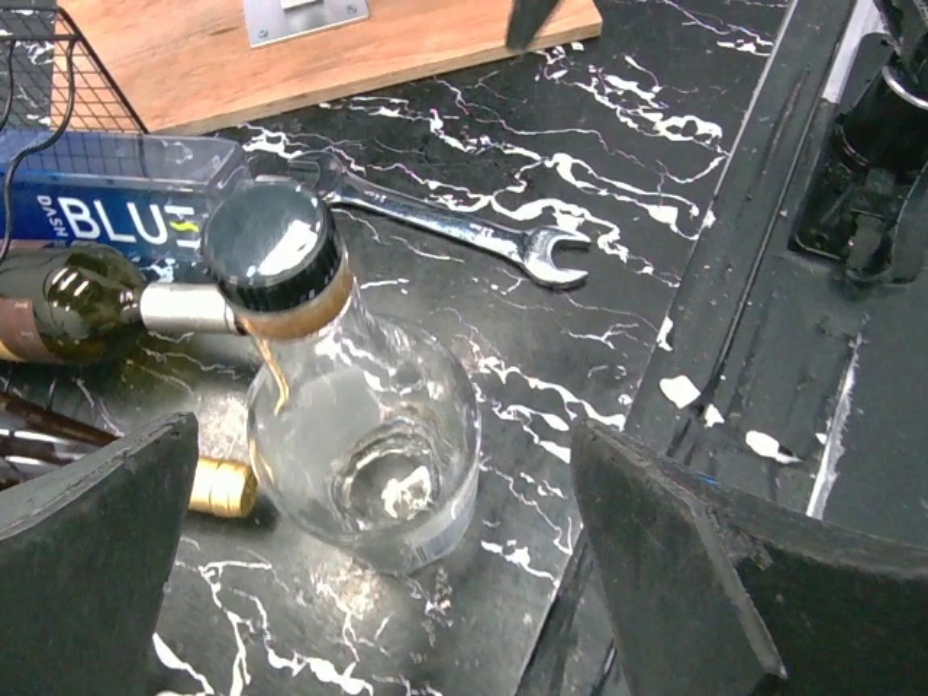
Suppose the robot wants the bottle near (x=324, y=392) to leave its view as fast as possible. Should it rotate the camera right or left?

right

Would cropping away the right half of the photo leave the bottle near (x=324, y=392) in it?

yes

